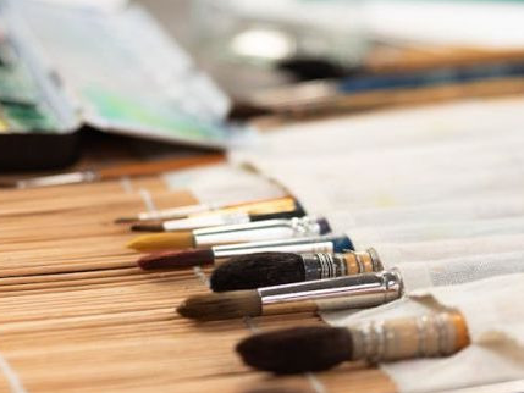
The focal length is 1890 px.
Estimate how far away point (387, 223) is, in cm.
61.8
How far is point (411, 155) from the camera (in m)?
0.686
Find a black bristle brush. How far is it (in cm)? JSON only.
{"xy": [356, 343], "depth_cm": 51.9}
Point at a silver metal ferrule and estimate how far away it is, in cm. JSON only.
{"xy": [338, 291], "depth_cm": 55.8}
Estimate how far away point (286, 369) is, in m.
0.513
